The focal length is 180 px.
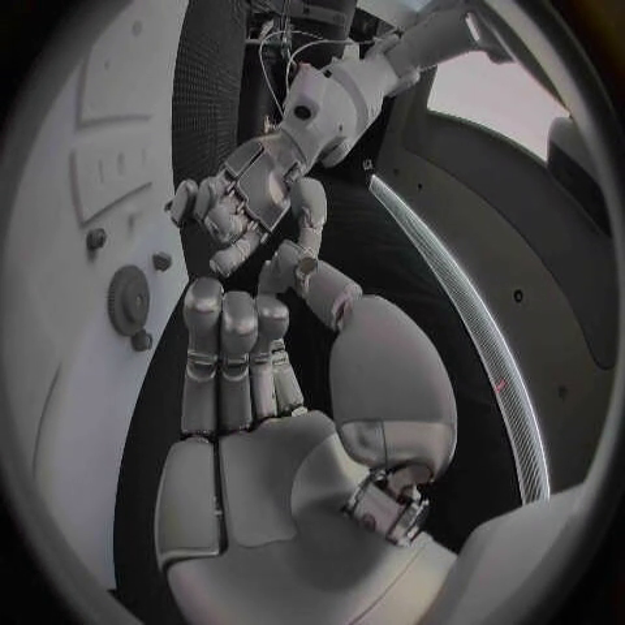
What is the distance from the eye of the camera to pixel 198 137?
229 millimetres

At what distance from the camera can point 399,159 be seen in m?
1.737

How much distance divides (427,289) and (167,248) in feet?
5.296

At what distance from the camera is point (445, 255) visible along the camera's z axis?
127.6 centimetres

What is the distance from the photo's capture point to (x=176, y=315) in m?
0.256

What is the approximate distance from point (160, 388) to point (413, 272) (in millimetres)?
1655

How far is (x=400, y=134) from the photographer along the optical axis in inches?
64.65

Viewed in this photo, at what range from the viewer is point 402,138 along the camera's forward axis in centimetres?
161.8

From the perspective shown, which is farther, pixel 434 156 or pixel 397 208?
pixel 397 208

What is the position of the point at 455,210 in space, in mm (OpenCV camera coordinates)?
(1358, -750, 1167)

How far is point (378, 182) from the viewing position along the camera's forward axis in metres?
2.135

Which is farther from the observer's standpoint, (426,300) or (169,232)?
(426,300)

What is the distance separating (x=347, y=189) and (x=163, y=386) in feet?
8.194

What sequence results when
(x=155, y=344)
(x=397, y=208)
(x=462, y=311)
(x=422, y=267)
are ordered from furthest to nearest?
(x=397, y=208) → (x=422, y=267) → (x=462, y=311) → (x=155, y=344)

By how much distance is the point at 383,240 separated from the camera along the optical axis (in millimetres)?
1524

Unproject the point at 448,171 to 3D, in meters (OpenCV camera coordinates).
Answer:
(1.373, -1.097, 1.161)

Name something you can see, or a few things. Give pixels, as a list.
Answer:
- board (73,378)
- grey gear (129,300)

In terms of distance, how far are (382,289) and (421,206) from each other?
1.149m
